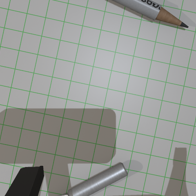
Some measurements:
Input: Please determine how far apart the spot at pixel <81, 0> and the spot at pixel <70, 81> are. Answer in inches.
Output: 2.2
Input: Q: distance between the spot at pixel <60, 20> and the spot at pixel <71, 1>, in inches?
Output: 0.6
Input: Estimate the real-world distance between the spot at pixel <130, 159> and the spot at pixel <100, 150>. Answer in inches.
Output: 0.9
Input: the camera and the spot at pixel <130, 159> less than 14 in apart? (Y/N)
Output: Y
